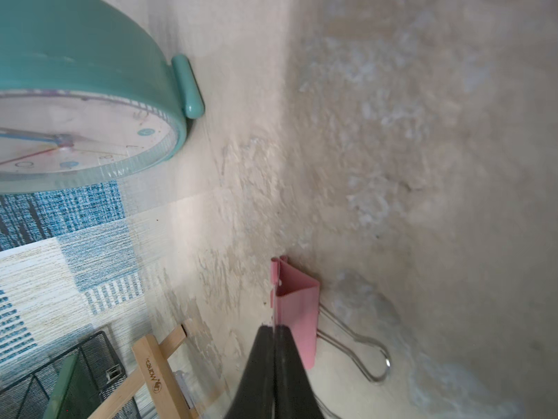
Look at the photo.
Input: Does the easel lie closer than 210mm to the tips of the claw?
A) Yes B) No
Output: B
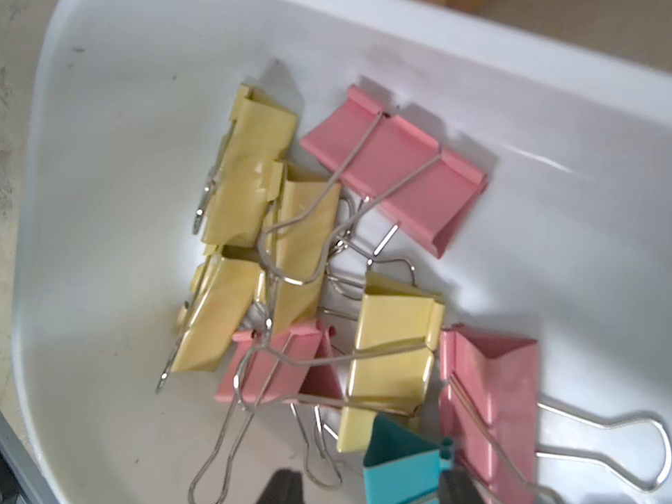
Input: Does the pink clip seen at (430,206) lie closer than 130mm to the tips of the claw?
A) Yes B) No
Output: A
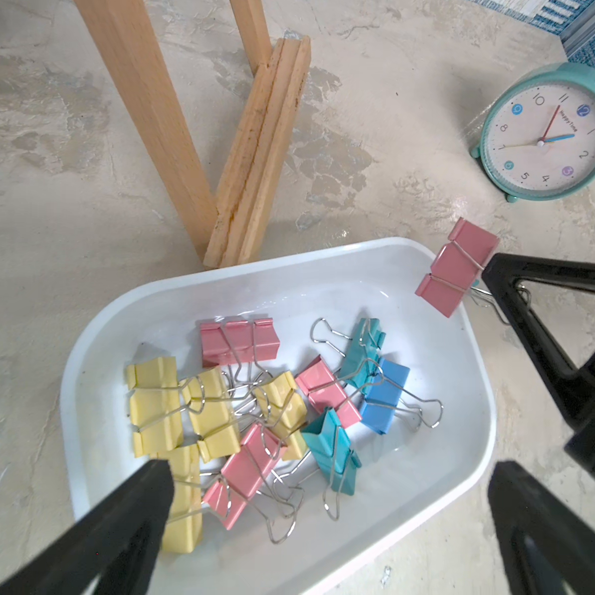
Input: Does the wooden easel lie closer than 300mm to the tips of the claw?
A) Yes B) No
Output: A
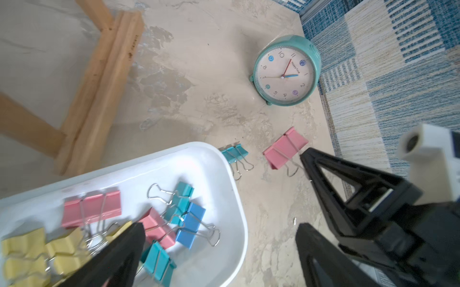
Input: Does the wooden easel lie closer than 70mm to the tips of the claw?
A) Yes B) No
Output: B
